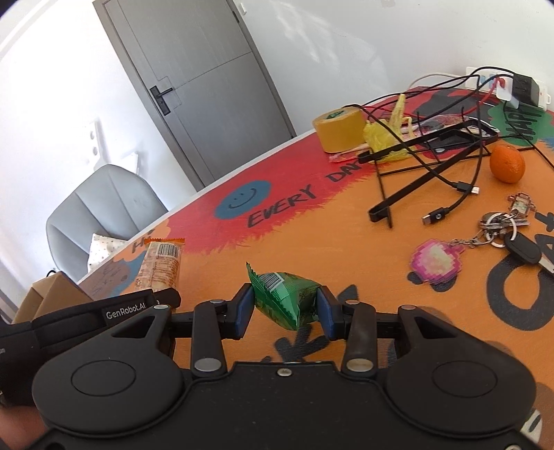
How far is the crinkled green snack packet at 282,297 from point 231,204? 288mm
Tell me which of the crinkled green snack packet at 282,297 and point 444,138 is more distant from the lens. Point 444,138
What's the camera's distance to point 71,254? 670mm
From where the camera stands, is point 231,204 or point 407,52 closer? Point 231,204
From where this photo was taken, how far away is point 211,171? 1847mm
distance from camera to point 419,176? 257mm
